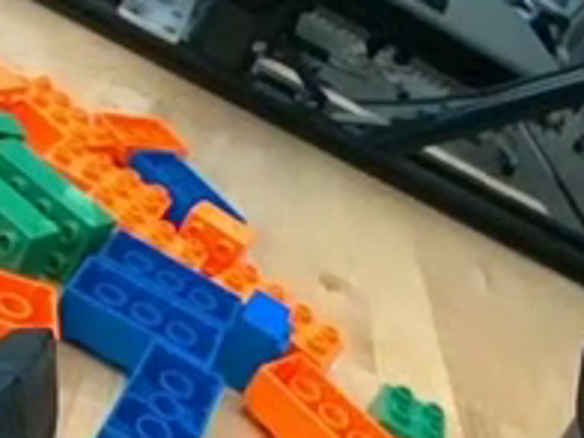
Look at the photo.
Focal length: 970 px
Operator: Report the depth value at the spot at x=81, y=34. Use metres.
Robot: 0.703
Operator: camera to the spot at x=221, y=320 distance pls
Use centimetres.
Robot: 41.0
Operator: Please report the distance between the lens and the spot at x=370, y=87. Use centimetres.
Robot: 102.5
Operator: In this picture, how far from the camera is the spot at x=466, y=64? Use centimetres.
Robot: 123.3
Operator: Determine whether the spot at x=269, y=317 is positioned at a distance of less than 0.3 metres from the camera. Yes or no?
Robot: no
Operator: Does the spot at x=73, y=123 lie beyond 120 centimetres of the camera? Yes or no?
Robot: no
